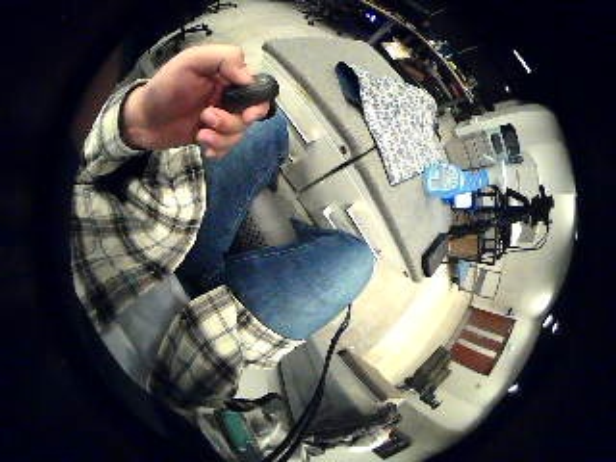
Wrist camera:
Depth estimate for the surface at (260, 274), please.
Approx. 9.3 in
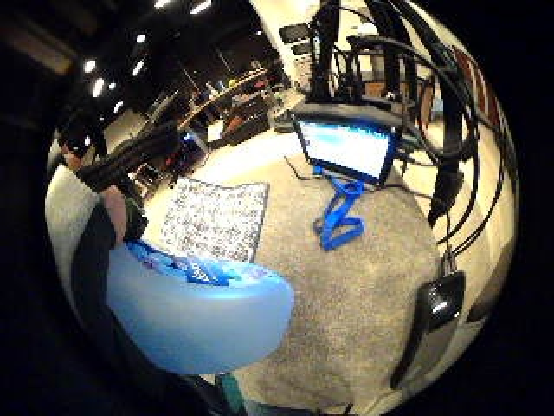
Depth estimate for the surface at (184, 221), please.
Approx. 9.0 in
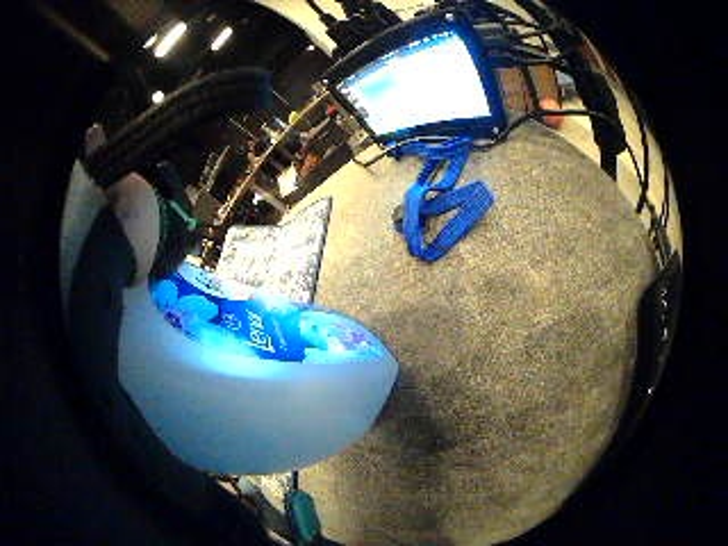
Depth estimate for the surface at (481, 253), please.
Approx. 3.1 in
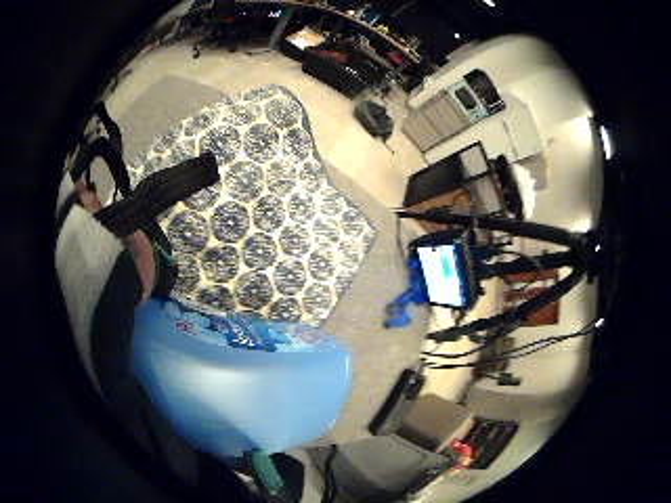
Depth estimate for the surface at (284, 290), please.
Approx. 6.3 in
